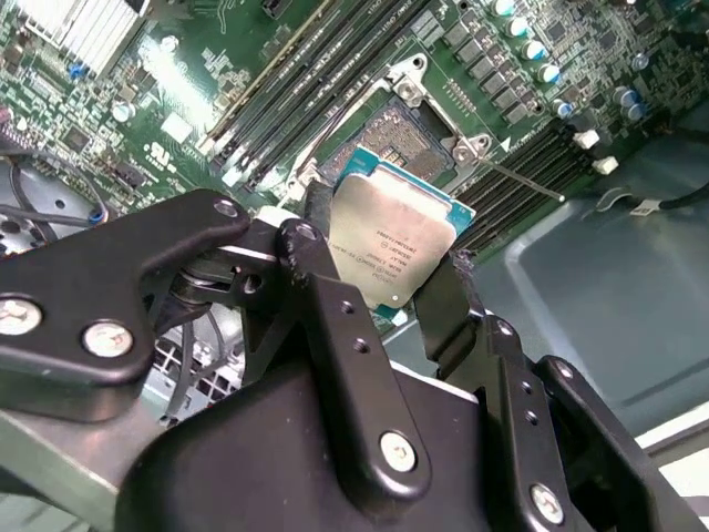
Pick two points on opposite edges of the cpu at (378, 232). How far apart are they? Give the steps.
Physical size ≈ 4.2 cm
Edge pixels: (330, 204), (435, 266)
Apparent size = √((435 − 330)² + (266 − 204)²) = 122 px
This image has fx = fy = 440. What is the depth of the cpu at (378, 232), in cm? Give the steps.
Depth = focal length × physical size / apparent size = 440 × 4.2 / 122 = 15.1 cm
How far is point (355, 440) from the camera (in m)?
0.060
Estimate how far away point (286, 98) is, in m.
0.227
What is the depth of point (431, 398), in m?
0.086
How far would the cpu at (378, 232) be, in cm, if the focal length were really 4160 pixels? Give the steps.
Depth = focal length × physical size / apparent size = 4160 × 4.2 / 122 = 143.2 cm
